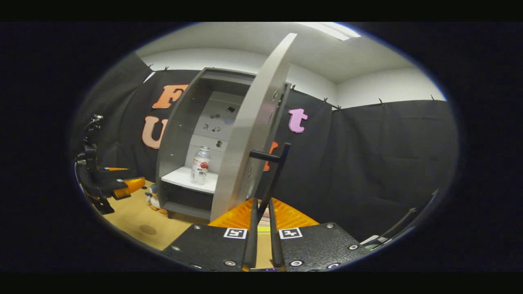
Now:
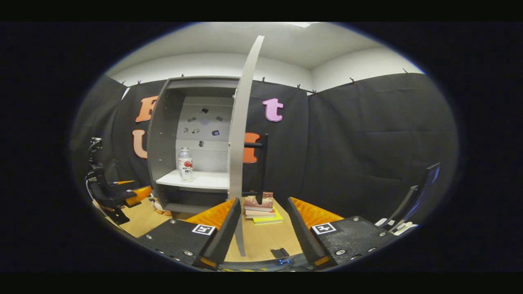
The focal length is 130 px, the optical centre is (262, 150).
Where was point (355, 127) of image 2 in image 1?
[373, 150]
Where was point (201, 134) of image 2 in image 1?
[221, 134]
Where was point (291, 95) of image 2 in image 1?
[316, 108]
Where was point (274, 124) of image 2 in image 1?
[295, 135]
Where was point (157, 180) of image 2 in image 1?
[162, 177]
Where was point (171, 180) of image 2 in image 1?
[179, 179]
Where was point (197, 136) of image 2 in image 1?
[216, 135]
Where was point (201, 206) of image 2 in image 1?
[206, 208]
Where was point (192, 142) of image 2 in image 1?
[209, 140]
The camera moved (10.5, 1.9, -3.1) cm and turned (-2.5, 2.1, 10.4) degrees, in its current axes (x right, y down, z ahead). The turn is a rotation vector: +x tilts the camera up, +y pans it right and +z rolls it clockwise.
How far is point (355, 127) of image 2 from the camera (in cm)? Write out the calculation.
In image 1: (373, 150)
Lens distortion: too large to triangulate
Depth ≈ 74.5 cm
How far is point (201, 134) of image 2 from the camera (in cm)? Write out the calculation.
In image 1: (221, 134)
Lens distortion: too large to triangulate
Depth ≈ 80.8 cm
